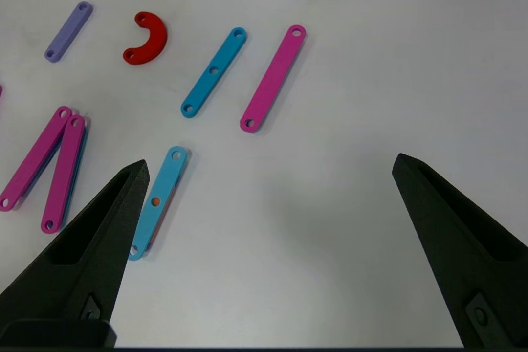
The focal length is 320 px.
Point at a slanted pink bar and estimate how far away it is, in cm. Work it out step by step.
Location: (76, 126)
Endpoints: (49, 233), (78, 115)
Apparent span = √((78 - 49)² + (233 - 115)²) = 122 px
Physical span ≈ 12.8 cm
Depth = focal length × physical span / apparent span = 320 × 12.8 / 122 = 33.6 cm
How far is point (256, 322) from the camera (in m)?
0.282
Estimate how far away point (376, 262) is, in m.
0.281
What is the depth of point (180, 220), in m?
0.315
